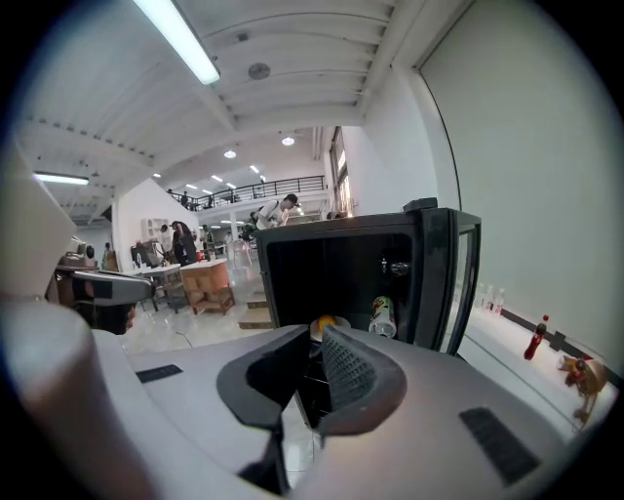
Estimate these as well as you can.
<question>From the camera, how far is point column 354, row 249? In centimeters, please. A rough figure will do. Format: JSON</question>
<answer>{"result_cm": 58}</answer>
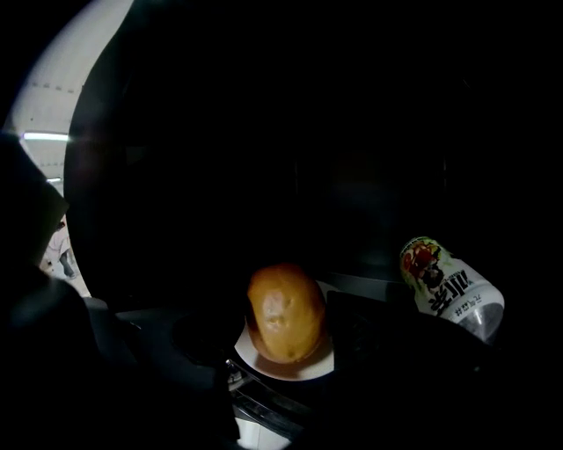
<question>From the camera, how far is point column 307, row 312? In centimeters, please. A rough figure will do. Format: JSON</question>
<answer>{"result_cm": 9}</answer>
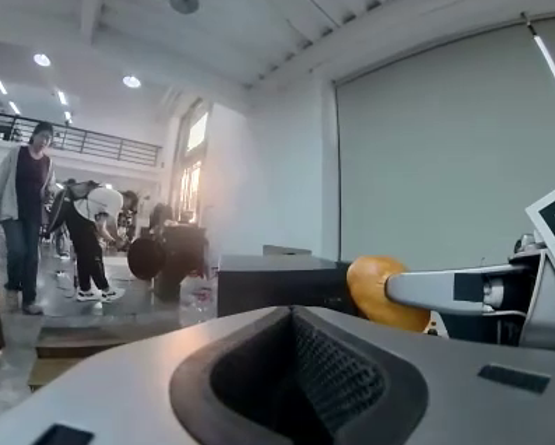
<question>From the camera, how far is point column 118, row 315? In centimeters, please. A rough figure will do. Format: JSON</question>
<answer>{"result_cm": 168}</answer>
